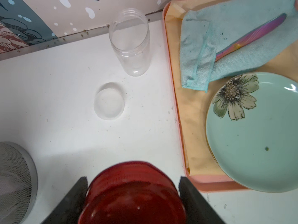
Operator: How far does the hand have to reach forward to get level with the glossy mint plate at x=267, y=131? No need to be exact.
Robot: 6 in
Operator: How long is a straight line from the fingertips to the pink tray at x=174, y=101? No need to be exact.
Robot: 9 in
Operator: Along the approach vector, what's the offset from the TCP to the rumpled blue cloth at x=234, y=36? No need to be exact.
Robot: 10 in
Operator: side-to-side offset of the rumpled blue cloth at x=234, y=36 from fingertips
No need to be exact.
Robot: Right by 8 in
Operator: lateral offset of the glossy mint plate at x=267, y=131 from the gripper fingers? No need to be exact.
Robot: Right by 10 in
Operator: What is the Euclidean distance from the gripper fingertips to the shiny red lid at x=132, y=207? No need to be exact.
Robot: 1 in
